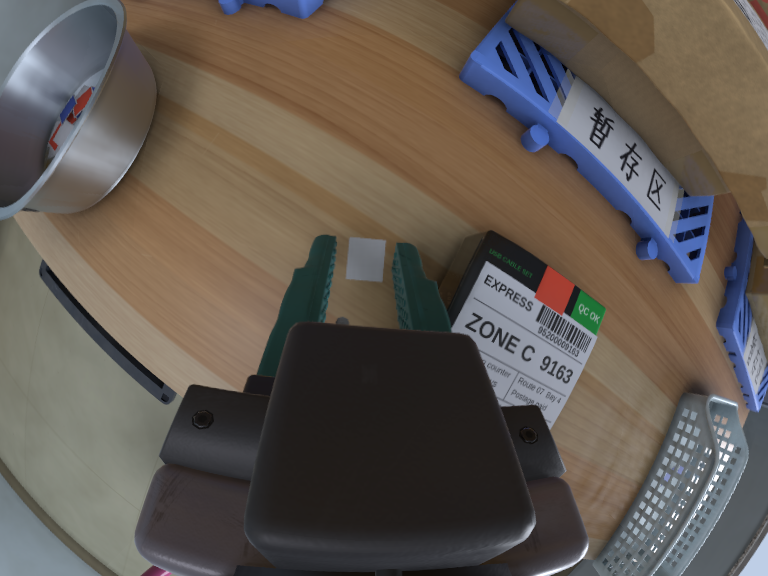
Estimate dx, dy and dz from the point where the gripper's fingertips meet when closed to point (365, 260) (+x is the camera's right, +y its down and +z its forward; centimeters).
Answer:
(-0.2, 0.1, 3.5)

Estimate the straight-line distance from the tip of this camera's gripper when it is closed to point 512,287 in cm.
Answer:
8.3

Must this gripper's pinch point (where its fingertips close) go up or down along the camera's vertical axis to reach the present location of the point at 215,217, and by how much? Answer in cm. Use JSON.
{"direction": "up", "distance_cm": 2.9}

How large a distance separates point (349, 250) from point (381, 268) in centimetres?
2.3

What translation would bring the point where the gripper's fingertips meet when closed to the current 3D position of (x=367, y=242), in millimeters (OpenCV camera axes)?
(0, -11, 35)

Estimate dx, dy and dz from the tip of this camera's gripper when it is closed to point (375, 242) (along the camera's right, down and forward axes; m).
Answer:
(0.005, -0.011, 0.035)

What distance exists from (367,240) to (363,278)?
0.079ft

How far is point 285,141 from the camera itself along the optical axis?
0.20 meters

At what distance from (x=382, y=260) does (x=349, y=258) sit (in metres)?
0.02

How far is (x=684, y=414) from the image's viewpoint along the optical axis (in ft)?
0.80

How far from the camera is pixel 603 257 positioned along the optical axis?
223 mm

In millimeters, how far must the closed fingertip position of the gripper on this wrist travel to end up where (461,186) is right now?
91

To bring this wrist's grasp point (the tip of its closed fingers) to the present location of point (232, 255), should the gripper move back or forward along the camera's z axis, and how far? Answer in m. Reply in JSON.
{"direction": "forward", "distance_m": 0.026}

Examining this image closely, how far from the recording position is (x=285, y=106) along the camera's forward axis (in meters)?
0.19

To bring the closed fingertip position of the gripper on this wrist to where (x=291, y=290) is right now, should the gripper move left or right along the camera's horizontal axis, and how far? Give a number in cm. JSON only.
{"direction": "left", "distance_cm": 2.3}

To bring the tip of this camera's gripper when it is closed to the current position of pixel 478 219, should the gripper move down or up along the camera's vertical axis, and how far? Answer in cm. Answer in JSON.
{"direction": "up", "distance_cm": 2.8}

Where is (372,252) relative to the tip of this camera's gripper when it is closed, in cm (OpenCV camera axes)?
(0.3, -0.4, 3.5)

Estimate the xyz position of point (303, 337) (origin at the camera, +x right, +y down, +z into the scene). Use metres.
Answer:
(-0.012, 0.007, 0.046)

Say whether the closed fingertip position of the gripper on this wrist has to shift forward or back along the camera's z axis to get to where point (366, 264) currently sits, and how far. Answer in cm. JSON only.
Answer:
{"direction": "forward", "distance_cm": 3.5}

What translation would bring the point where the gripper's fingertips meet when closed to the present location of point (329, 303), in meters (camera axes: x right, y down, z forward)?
(-0.024, 0.028, 0.034)
